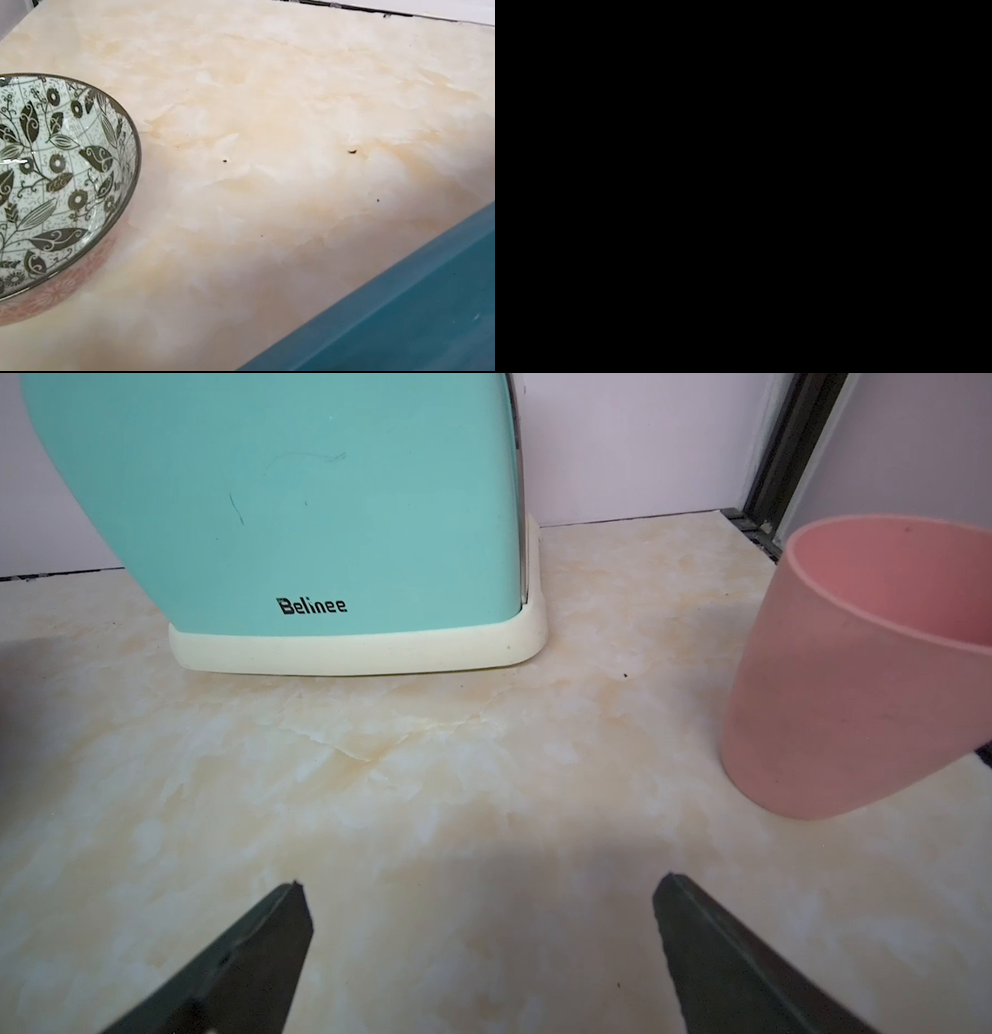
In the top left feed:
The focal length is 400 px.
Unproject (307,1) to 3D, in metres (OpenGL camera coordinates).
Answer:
(0.060, 0.176, -0.423)

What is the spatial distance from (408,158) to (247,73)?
0.417 ft

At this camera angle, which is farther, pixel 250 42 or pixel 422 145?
pixel 250 42

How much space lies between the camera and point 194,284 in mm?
181

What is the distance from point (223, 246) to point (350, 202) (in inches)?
3.02

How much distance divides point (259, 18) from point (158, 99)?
0.142 metres

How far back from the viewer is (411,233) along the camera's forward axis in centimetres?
21.5

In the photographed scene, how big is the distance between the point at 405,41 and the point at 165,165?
245 mm

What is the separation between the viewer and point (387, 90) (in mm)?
306

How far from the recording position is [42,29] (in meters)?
0.320

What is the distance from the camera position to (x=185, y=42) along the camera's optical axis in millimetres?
325

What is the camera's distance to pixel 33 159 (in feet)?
0.632

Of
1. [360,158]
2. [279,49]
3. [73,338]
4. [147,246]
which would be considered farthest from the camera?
[279,49]

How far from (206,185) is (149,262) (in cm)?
5.6

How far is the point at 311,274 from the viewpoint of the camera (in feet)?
0.626

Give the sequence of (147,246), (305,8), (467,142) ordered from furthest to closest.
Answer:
(305,8) → (467,142) → (147,246)

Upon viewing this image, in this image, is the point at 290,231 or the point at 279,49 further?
the point at 279,49

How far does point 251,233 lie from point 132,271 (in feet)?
0.202

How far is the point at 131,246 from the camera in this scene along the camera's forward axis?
193 mm

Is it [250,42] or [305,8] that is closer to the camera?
[250,42]

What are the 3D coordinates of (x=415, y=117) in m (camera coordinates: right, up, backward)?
(0.114, 0.043, -0.286)

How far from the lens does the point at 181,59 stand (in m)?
0.309

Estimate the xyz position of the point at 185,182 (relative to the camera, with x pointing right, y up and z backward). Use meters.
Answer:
(-0.036, 0.002, -0.225)
